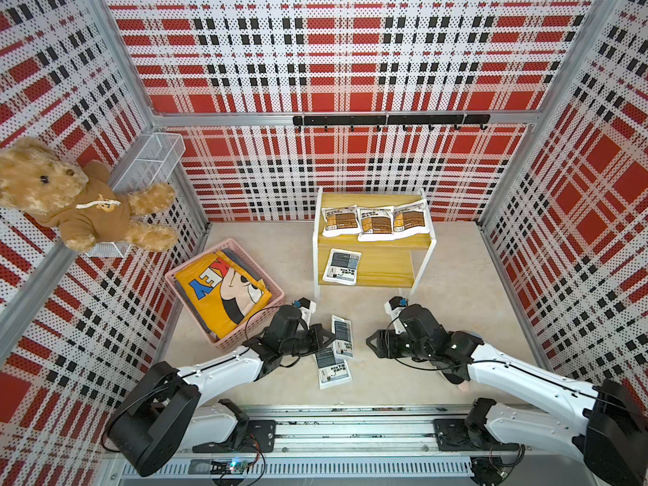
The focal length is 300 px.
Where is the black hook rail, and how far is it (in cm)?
(456, 120), 90.6 cm
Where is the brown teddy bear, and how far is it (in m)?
(85, 204), 0.556 m
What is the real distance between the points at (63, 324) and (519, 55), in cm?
128.4
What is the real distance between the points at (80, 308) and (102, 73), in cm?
57.4
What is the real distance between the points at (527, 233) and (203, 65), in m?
1.137
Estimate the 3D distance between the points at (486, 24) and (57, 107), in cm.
100.9
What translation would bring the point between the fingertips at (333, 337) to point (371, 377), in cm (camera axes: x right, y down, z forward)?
10.4, 10.8, -1.5
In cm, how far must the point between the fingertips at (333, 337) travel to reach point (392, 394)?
22.1
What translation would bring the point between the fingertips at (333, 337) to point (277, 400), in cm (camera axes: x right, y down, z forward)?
-15.5, 16.1, -3.5
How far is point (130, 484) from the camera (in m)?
0.698
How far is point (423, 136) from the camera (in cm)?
99.5
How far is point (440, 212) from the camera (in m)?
1.252
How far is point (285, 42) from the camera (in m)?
0.773
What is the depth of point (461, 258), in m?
1.122
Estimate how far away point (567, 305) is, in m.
0.849
